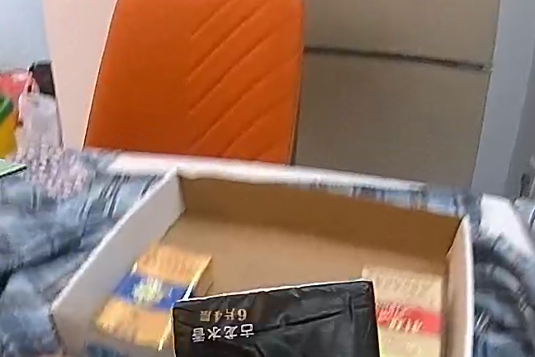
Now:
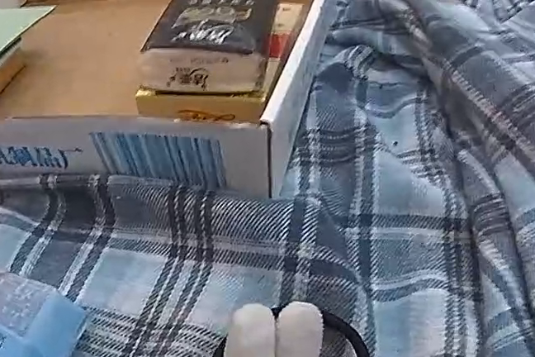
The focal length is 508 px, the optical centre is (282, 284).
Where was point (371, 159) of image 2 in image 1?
out of view
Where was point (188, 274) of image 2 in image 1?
out of view
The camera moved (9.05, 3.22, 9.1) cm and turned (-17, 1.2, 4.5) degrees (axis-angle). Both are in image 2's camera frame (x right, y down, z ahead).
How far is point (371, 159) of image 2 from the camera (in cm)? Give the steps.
Match in image 1: out of view, so can't triangulate
Estimated depth ≈ 18.6 cm
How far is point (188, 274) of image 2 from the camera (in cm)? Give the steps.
Match in image 1: out of view, so can't triangulate
Estimated depth ≈ 17.2 cm
